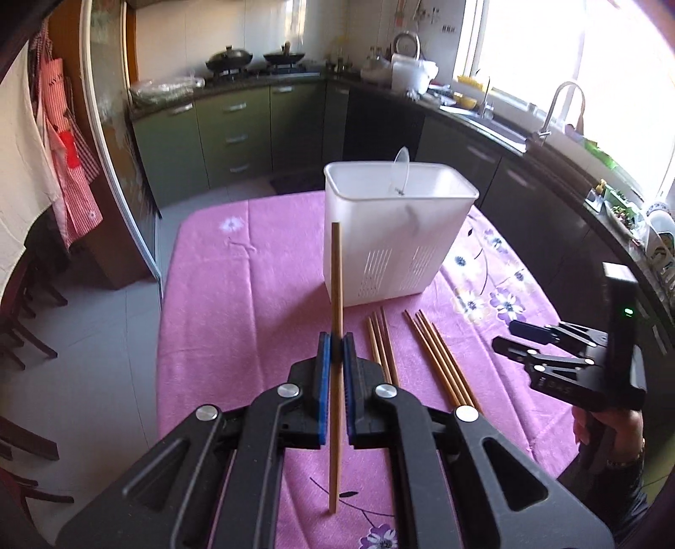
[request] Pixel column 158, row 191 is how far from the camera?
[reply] From where the picture was taken, pixel column 158, row 191 is about 137.5 cm away.
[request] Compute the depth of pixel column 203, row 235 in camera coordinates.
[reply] The distance between the lens and pixel column 203, row 235 is 38.3 cm.
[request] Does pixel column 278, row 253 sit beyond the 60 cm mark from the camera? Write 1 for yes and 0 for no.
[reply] 0
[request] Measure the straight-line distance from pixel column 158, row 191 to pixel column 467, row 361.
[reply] Taking depth into account, pixel column 158, row 191 and pixel column 467, row 361 are 185.8 cm apart.
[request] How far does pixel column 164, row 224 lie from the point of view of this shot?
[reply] From the lens, pixel column 164, row 224 is about 146.9 cm away.
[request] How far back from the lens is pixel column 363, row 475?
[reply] The distance between the lens and pixel column 363, row 475 is 19.1 cm.
